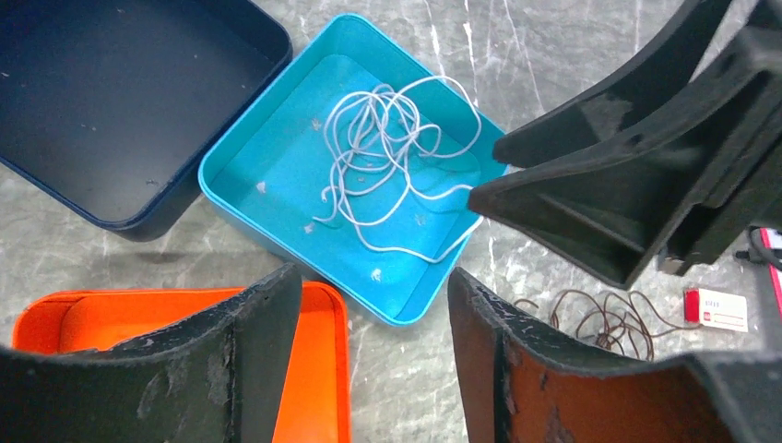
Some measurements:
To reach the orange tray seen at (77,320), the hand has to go left.
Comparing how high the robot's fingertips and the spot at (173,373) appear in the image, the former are higher.
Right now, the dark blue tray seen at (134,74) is 283 mm from the gripper tips.
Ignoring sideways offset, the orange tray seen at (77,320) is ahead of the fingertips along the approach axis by 34 mm.
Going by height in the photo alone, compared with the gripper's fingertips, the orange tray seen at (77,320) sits lower.
